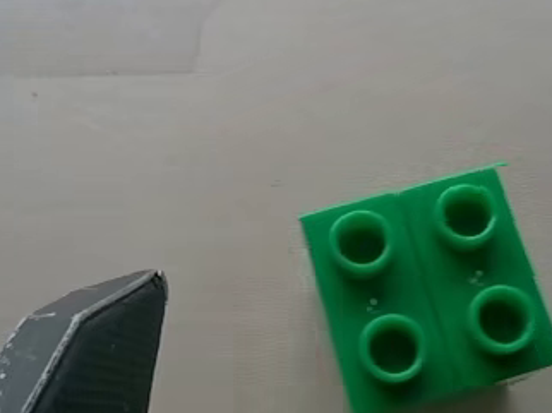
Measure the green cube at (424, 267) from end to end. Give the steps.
Real size ≈ 3.4 cm
Opposite edges: (403, 191), (460, 394)
Apparent size = √((460 - 403)² + (394 - 191)²) = 211 px
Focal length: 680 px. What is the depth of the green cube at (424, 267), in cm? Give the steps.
Depth = focal length × real size / apparent size = 680 × 3.4 / 211 = 11.0 cm
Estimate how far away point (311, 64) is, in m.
0.161
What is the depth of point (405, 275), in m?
0.108
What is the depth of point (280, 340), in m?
0.136
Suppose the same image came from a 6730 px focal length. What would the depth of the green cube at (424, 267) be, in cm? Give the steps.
Depth = focal length × real size / apparent size = 6730 × 3.4 / 211 = 108.4 cm
